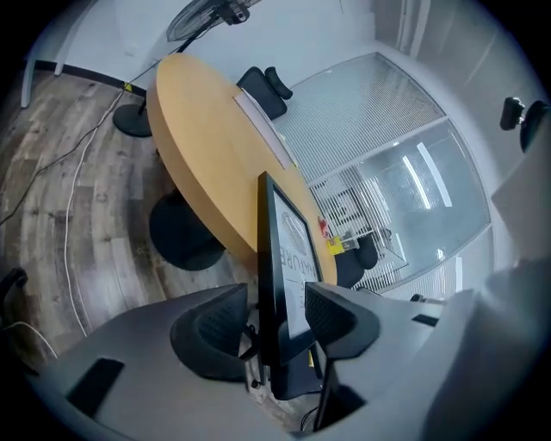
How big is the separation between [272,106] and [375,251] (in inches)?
57.22

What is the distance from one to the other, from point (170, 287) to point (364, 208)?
1348mm

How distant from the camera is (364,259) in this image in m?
0.759

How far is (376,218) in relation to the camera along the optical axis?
0.857 metres

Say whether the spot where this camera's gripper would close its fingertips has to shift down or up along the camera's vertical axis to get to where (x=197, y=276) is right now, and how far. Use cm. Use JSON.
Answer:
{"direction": "down", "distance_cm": 28.4}

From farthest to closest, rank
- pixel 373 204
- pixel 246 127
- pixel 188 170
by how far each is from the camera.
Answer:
pixel 373 204 > pixel 246 127 > pixel 188 170

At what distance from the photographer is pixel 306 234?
0.775 ft

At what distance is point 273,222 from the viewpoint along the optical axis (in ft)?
0.417

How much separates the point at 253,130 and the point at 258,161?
14.4 centimetres

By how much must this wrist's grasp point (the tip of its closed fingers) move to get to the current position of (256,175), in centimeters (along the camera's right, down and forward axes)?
(-3.6, -11.7, 7.0)

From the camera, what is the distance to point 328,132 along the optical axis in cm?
93.8

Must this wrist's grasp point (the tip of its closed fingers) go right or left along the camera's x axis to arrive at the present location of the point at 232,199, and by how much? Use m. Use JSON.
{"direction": "left", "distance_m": 0.046}

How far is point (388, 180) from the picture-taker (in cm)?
79.9

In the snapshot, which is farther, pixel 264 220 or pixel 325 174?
pixel 325 174

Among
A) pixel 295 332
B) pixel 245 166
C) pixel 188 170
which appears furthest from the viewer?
pixel 245 166

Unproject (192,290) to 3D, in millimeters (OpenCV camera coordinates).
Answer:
(-462, 395, 598)

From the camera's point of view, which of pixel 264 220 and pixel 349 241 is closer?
pixel 264 220

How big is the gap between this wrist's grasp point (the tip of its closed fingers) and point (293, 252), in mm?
48

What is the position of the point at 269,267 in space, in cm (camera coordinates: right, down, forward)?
(-0.5, 3.6, 9.5)

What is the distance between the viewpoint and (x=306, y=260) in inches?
7.16

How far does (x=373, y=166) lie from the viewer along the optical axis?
2.762 feet

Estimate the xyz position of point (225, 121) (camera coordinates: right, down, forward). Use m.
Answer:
(-0.077, -0.151, 0.166)

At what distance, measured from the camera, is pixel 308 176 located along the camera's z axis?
1.028m

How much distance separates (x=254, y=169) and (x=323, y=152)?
1.015 metres

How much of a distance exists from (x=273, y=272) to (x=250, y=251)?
2.8 centimetres

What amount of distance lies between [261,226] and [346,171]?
106.6cm
